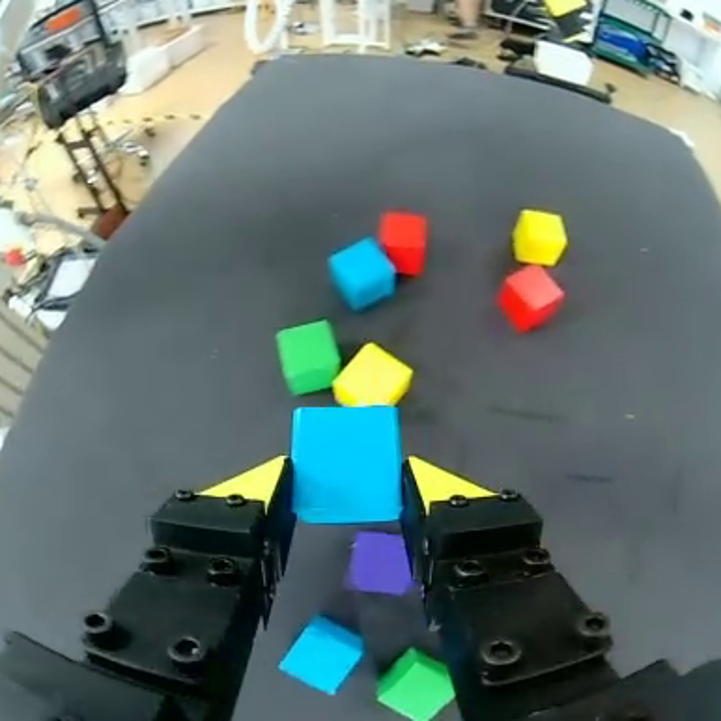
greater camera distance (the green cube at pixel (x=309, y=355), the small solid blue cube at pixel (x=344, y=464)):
the green cube
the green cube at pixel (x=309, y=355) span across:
3.4 centimeters
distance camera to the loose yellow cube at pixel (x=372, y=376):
21.3 centimeters
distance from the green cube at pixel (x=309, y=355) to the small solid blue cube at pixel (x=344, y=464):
12.5 centimeters
